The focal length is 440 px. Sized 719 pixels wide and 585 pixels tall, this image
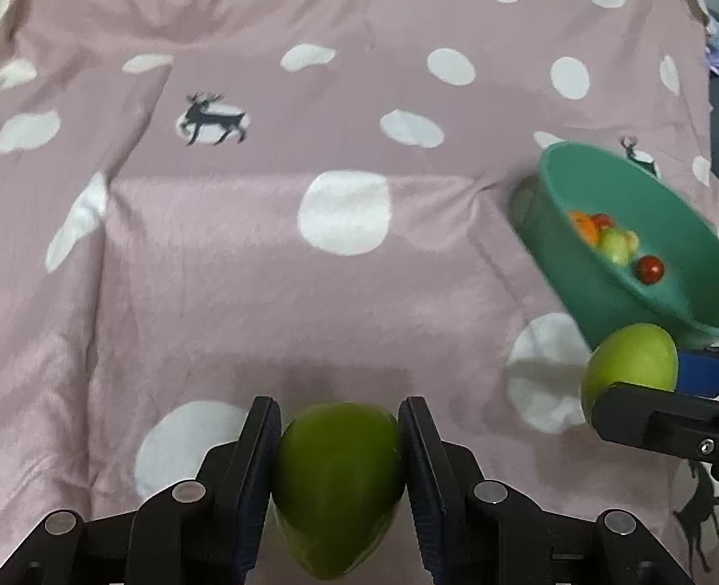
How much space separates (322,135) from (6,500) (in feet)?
1.20

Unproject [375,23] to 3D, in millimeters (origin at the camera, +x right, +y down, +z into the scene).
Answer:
(25, -368, 524)

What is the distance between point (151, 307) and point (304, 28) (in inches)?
17.89

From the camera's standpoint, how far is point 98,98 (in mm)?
363

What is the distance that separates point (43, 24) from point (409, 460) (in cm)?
63.9

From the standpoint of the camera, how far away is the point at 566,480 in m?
0.20

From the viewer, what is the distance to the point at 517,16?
1.812ft

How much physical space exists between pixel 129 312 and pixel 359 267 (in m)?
0.15

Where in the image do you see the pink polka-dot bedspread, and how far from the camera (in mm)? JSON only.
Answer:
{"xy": [202, 272], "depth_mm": 258}

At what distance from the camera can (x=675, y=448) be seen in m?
0.10

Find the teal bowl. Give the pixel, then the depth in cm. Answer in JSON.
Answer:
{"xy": [580, 178], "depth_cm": 35.0}

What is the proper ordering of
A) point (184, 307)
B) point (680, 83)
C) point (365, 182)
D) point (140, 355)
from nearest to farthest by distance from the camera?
point (140, 355) < point (184, 307) < point (365, 182) < point (680, 83)

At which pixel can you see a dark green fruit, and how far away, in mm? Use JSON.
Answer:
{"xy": [337, 481], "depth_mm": 90}

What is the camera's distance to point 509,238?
293 millimetres

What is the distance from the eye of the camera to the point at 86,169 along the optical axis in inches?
11.57

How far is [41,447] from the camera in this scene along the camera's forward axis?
0.451 feet

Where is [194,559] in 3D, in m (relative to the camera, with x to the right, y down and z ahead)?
(-0.028, 0.047, 0.063)

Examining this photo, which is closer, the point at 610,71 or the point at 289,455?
the point at 289,455

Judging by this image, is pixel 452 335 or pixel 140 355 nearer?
pixel 140 355

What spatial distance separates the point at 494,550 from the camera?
0.217 feet
